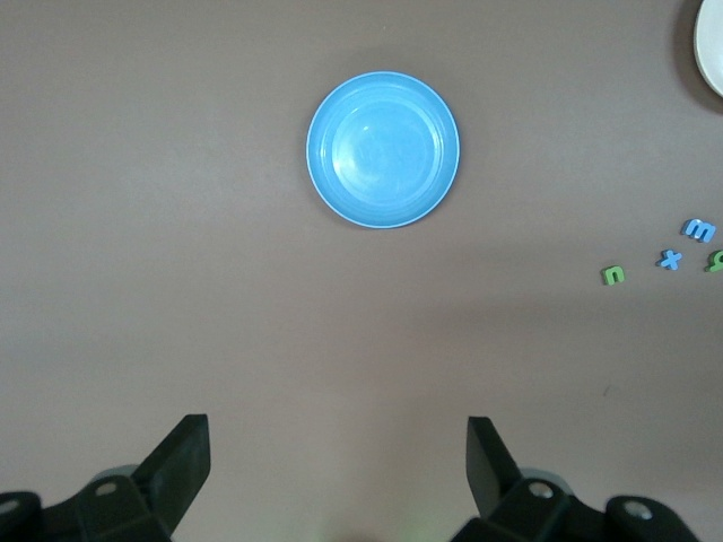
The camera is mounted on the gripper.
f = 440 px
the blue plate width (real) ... 19.9 centimeters
